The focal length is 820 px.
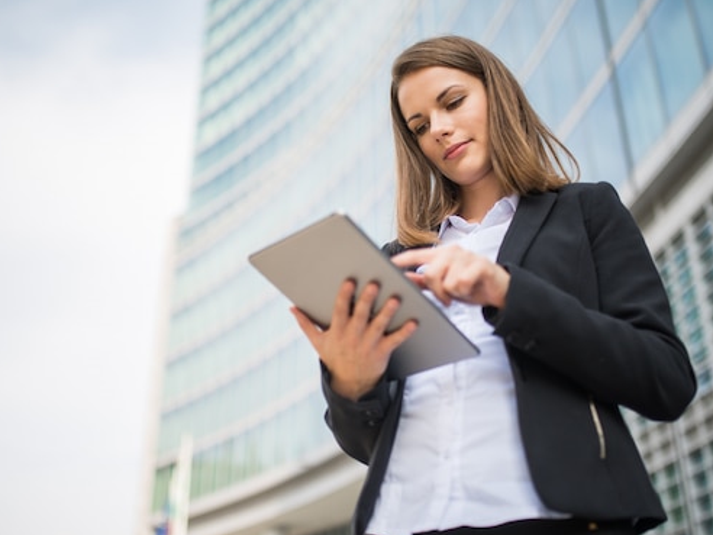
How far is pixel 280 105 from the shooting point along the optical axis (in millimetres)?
31846

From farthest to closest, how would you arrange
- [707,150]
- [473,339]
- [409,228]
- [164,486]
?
[164,486] > [707,150] > [409,228] > [473,339]

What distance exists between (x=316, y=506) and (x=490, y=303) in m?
22.6

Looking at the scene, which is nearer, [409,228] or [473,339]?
[473,339]

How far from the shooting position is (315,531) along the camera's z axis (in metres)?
25.6

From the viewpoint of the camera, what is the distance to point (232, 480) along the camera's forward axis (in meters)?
26.8

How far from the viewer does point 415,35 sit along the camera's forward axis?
20.1m

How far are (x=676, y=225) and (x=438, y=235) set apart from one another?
26.4ft

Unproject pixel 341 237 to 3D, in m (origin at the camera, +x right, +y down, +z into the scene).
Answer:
(-0.02, -0.05, 1.27)

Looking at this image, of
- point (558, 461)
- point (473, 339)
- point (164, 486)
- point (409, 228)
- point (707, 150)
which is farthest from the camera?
point (164, 486)

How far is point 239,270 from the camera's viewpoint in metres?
30.9

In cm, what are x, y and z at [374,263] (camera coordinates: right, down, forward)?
(3, -1, 128)

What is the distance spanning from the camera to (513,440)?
1316 millimetres

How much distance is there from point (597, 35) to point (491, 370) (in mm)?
10551

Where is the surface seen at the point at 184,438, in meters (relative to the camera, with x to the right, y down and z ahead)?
(-6.38, 6.36, 30.48)

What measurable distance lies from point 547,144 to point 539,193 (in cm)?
19

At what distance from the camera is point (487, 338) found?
58.0 inches

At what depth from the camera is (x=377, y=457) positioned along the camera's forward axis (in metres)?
1.45

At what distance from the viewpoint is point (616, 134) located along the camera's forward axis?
1039 centimetres

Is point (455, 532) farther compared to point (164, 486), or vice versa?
point (164, 486)

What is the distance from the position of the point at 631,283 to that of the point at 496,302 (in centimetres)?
32

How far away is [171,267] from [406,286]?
35.5 meters
